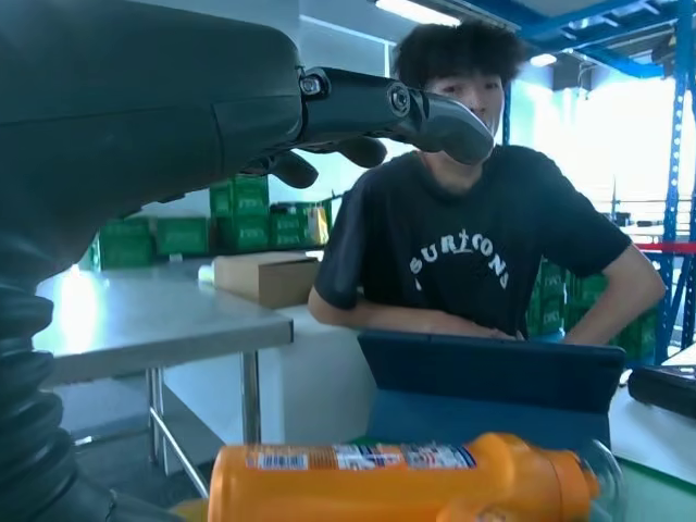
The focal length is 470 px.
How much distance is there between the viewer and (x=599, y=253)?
884mm

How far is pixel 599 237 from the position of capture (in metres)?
0.878

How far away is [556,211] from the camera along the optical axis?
87.0cm

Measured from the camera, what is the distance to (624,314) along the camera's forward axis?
875mm

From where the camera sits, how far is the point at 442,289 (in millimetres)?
899

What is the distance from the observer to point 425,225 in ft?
2.887

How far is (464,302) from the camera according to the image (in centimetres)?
90.0

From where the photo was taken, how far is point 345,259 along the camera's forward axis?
897 millimetres

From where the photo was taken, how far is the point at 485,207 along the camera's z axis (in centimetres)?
86.4
